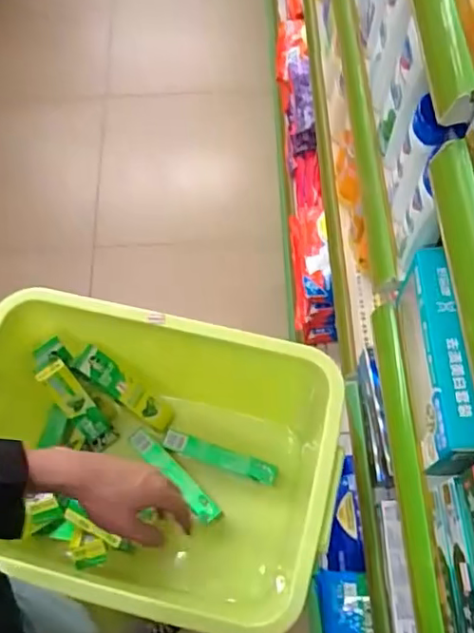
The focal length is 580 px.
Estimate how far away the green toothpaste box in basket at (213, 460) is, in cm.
96.5
